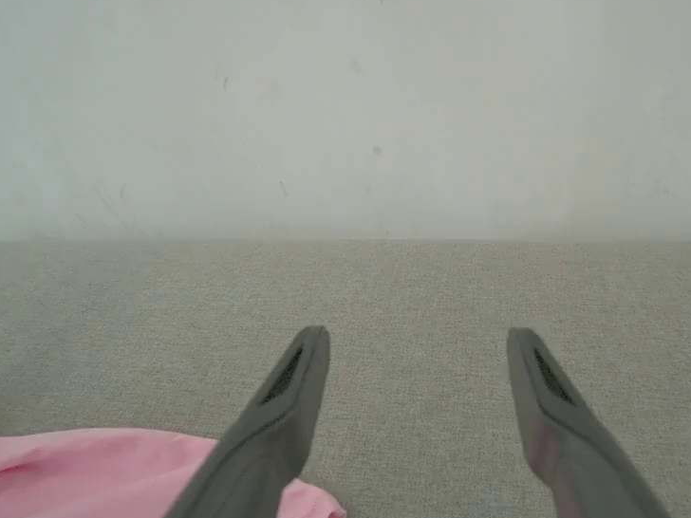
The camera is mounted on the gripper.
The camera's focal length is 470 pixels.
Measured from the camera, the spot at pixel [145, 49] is 52.9 centimeters away.
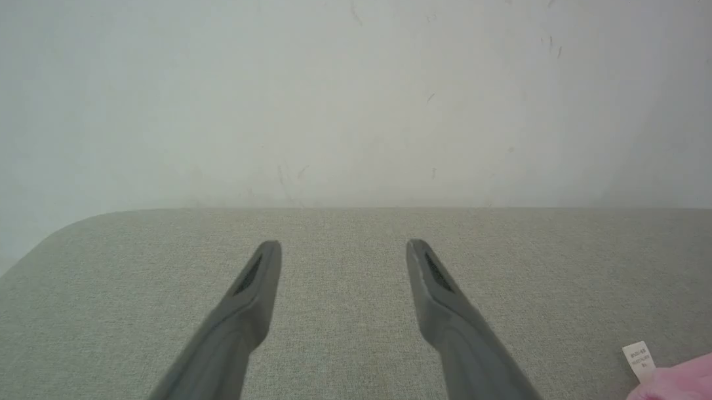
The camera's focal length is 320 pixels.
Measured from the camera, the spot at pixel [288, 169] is 55.5 centimeters away.
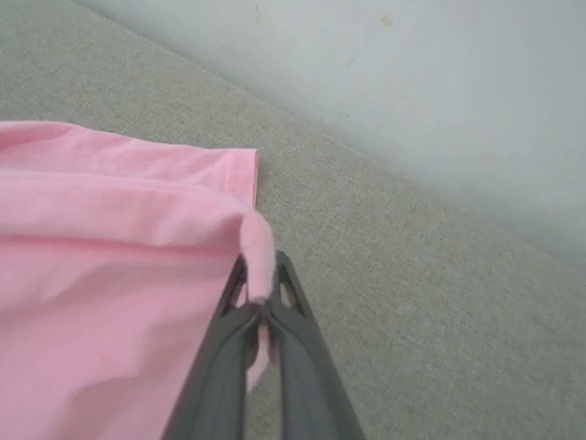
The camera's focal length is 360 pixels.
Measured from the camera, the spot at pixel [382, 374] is 20.8 centimeters away.
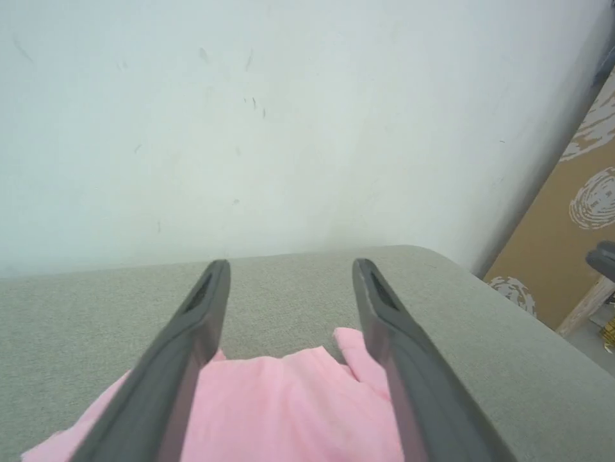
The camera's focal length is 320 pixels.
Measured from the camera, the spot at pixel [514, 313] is 50.9 centimeters away.
